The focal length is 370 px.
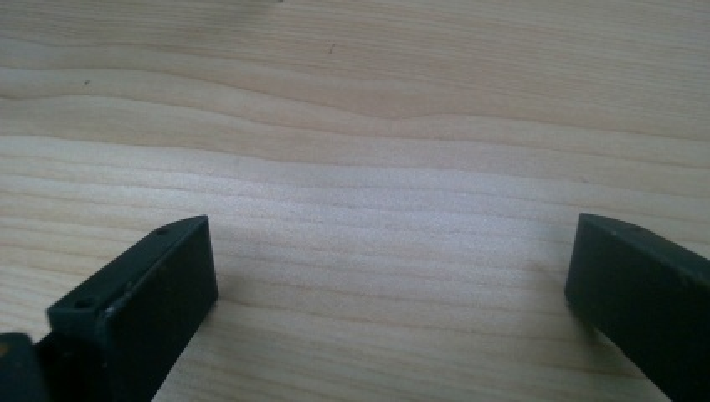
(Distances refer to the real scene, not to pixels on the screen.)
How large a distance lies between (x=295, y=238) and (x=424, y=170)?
6.1 centimetres

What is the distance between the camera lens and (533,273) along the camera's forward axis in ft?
0.445

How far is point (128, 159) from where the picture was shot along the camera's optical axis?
152 millimetres

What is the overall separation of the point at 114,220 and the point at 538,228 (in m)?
0.167

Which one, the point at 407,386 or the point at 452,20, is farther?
the point at 452,20

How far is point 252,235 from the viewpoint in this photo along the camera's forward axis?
143 mm

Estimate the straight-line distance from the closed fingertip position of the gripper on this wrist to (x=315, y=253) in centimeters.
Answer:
3.9

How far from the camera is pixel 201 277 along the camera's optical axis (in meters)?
0.090

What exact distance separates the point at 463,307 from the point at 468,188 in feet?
0.158

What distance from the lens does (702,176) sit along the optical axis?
151 mm

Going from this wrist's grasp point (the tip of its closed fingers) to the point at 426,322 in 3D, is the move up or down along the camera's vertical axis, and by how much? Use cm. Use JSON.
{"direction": "down", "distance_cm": 3.7}

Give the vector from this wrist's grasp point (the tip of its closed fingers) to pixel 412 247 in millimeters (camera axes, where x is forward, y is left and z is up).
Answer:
(28, -14, -11)

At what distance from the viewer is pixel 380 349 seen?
12.6 cm

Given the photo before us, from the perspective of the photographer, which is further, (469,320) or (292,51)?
(292,51)

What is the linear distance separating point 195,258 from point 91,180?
0.309 feet

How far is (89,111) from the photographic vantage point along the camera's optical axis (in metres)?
0.166

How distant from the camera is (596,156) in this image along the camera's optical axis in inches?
6.11

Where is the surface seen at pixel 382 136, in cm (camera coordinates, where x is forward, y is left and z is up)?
(16.1, -1.2, 2.9)

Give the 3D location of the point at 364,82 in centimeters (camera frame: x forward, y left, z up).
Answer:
(17.4, -0.5, 5.7)

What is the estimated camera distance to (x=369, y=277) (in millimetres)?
136

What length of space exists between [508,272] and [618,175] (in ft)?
0.218

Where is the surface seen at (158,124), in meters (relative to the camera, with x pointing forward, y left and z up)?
(0.160, 0.087, 0.034)

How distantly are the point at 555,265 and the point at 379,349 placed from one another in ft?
0.240

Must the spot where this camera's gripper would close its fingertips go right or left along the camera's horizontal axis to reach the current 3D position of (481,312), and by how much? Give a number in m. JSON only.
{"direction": "right", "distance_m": 0.037}
